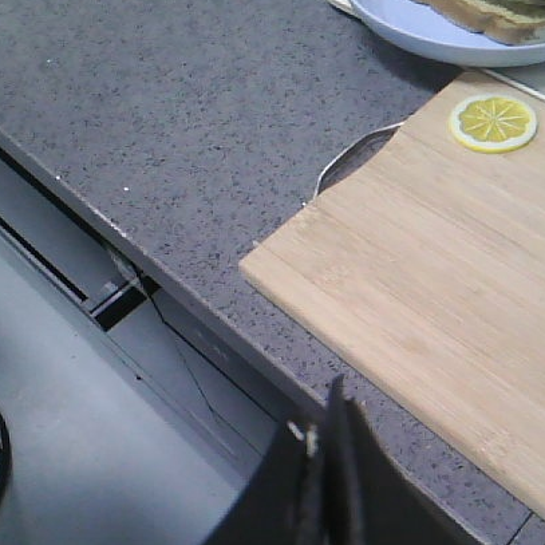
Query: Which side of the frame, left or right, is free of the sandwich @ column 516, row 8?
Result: left
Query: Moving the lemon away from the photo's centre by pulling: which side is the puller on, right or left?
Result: right
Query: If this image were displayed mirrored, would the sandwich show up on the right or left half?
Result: left
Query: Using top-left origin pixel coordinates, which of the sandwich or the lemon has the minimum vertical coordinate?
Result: the sandwich
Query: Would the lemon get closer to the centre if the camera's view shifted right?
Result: yes
